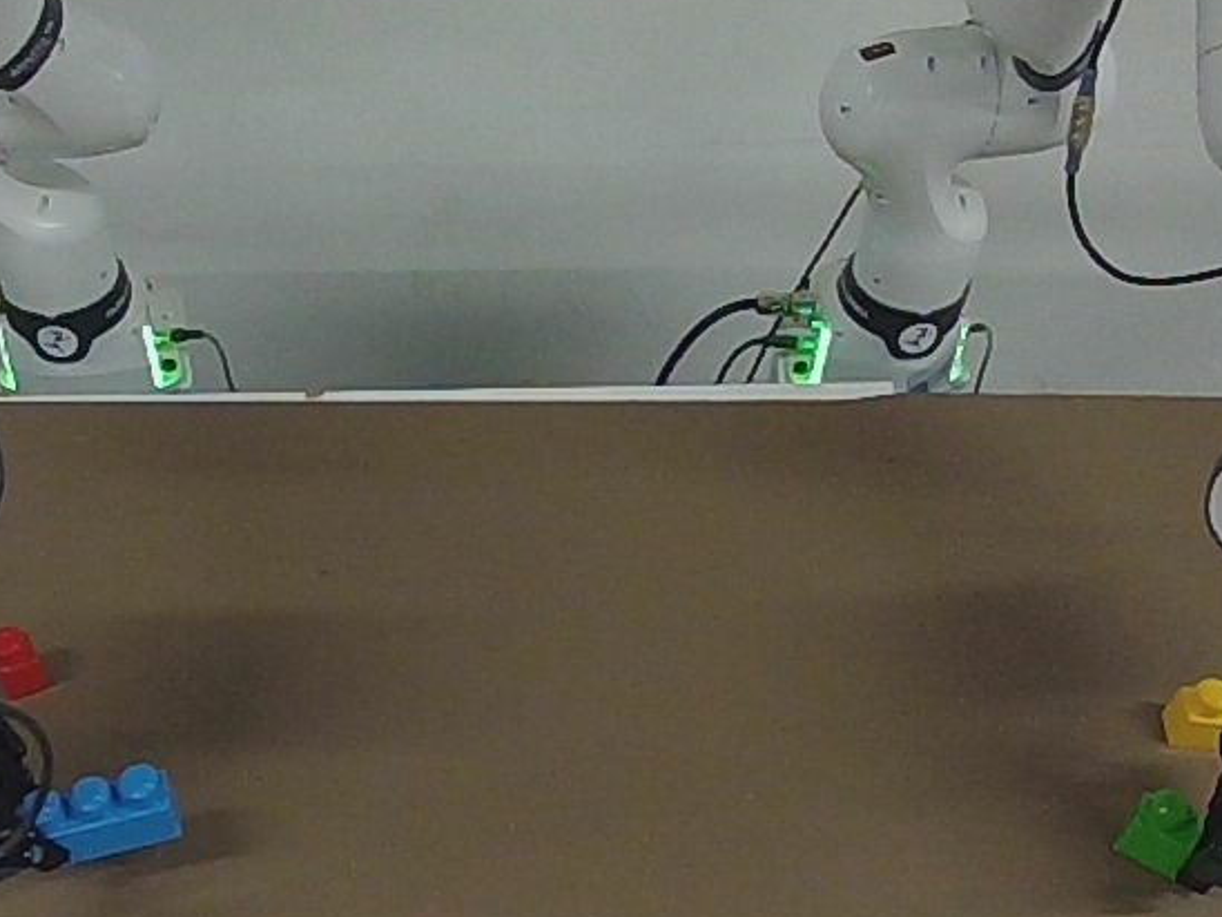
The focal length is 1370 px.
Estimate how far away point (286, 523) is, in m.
1.153
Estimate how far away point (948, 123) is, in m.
1.130
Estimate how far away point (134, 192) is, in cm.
178.3
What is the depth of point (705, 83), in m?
1.694
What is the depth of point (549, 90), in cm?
169.3
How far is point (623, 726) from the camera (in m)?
1.042
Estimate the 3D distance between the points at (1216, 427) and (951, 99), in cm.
39.3
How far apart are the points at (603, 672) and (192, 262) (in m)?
1.107
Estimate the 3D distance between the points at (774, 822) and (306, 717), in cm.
35.8
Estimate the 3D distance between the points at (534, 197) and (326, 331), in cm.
36.8
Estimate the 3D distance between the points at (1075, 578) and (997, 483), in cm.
11.2
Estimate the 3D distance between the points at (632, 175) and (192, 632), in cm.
103.2
